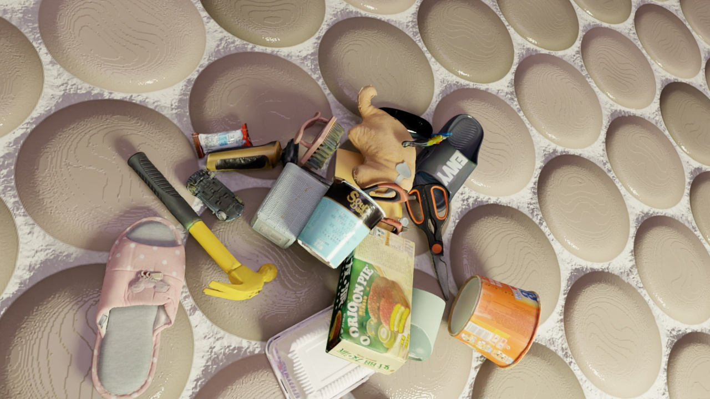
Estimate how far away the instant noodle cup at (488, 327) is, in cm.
91.2
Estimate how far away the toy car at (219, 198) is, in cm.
85.7
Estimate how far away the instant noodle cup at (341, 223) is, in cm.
82.1
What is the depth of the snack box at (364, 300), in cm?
83.6
